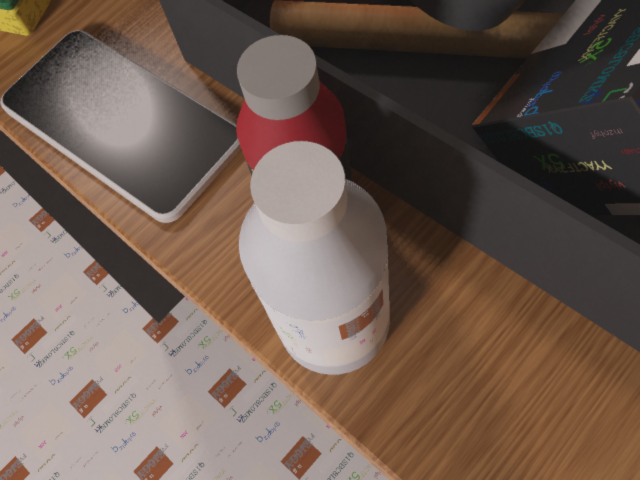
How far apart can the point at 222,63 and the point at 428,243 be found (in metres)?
0.152

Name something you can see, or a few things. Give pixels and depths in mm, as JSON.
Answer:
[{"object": "phone", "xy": [123, 124], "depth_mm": 394}]

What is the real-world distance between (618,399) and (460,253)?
9.9 cm

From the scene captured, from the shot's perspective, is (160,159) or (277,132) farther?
(160,159)

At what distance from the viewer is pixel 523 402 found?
1.031 feet

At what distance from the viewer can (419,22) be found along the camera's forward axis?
0.379 meters

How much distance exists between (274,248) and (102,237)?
83.5 centimetres

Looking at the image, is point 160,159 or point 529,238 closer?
point 529,238

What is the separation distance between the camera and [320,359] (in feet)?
1.000

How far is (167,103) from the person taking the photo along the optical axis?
39.7 cm

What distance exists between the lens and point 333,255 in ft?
0.758

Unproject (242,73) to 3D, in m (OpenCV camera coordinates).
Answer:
(-0.029, -0.062, 0.258)

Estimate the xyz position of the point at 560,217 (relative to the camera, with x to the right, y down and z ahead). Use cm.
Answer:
(9.6, -0.9, 27.5)

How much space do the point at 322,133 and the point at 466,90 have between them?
143mm

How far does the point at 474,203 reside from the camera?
31.4 centimetres

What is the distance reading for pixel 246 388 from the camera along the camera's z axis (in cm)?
123.2

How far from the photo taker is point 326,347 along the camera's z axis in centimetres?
28.7

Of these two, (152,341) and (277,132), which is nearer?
(277,132)
